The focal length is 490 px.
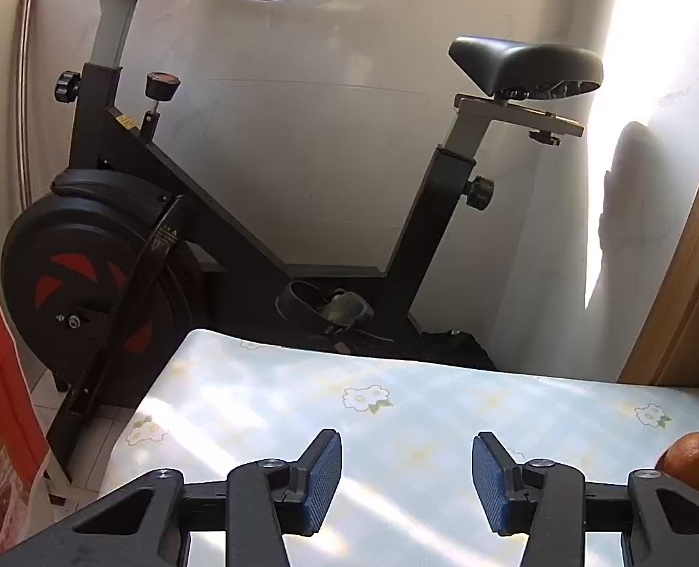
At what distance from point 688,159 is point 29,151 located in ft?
4.223

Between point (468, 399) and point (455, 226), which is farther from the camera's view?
point (455, 226)

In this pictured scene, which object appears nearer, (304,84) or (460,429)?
(460,429)

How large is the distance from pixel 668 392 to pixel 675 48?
427 millimetres

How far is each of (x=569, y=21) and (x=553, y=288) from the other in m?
0.556

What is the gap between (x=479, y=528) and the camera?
32.2 centimetres

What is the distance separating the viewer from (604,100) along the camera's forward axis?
0.672 meters

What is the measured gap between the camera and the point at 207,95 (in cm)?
97.8

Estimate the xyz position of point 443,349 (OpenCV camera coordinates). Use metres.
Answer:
(0.226, 0.161, 1.170)

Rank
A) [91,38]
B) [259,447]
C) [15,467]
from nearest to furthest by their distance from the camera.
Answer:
[259,447] → [15,467] → [91,38]

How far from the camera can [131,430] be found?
1.266ft

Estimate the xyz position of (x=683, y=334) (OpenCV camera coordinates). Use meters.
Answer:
(0.375, 0.050, 0.460)

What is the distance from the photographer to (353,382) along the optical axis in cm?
46.3

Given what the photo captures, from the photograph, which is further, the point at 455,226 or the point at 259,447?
the point at 455,226

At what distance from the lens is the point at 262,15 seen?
0.889 meters

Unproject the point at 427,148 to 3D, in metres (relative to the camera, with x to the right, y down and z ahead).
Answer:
(0.158, -0.286, 0.998)

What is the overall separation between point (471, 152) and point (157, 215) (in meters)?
0.515

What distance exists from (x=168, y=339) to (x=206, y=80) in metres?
0.544

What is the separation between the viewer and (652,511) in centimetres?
6.7

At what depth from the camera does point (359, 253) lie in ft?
3.690

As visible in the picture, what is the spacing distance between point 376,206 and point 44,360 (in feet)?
2.736

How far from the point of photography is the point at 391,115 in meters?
0.972

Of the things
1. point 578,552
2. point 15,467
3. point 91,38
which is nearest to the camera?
point 578,552
